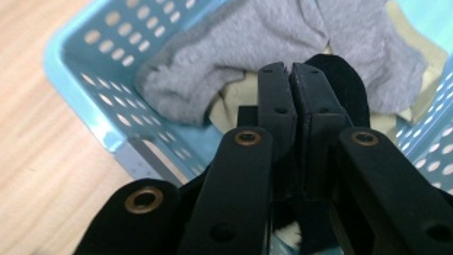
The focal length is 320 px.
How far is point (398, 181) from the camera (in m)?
0.06
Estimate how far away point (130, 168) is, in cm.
15.2
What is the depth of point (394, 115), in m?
0.23
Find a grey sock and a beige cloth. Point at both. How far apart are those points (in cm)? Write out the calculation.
Grey sock: pixel (265, 29), depth ~ 24.3 cm
Beige cloth: pixel (238, 95), depth ~ 23.4 cm
Gap across the image ~ 5.4 cm
Depth gap = 24.3 - 23.4 = 0.9 cm
Straight-line distance = sqrt(gap across the image**2 + depth gap**2) = sqrt(5.4**2 + 0.9**2) = 5.5 cm
